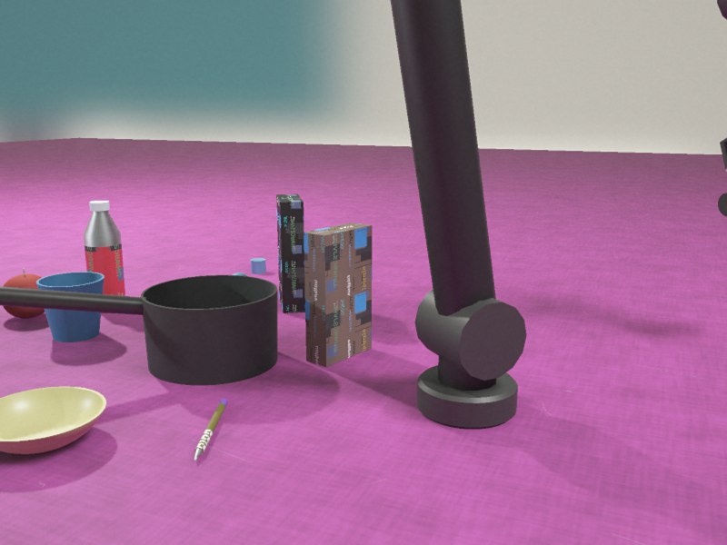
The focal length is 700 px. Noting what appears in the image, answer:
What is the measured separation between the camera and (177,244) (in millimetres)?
1670

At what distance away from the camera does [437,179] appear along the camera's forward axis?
0.676 m

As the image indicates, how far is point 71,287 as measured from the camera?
3.150 ft

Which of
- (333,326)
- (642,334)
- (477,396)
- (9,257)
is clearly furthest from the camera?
(9,257)

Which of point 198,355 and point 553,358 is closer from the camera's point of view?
point 198,355

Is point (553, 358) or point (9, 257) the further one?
point (9, 257)

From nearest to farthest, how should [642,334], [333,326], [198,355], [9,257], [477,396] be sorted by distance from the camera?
1. [477,396]
2. [198,355]
3. [333,326]
4. [642,334]
5. [9,257]

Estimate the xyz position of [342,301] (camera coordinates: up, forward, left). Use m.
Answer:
(-0.037, 0.901, 0.027)

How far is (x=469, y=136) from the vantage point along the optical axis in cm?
67.0

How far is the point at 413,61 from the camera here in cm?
64.6

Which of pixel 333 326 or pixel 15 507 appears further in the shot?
pixel 333 326

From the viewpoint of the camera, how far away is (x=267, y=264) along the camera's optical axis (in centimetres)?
146.5

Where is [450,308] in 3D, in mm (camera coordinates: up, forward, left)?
(-37, 720, -89)

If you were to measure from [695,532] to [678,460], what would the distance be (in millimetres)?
120

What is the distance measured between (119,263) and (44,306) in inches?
13.62

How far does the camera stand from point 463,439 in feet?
2.316

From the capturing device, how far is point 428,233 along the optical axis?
0.709 metres

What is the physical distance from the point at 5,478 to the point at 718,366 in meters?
0.823

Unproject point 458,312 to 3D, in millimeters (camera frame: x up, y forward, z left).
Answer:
(-40, 716, -97)

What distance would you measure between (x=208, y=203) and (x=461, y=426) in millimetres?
1778

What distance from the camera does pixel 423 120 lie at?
66.2 centimetres

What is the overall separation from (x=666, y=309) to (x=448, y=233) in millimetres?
626

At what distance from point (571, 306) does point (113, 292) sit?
2.477 ft
